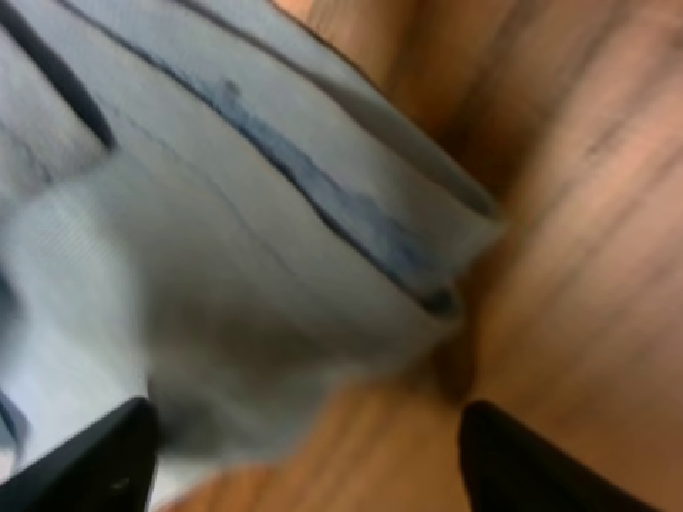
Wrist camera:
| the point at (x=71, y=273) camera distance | 0.090 m. |
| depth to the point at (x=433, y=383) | 0.103 m. |
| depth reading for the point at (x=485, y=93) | 0.068 m. |
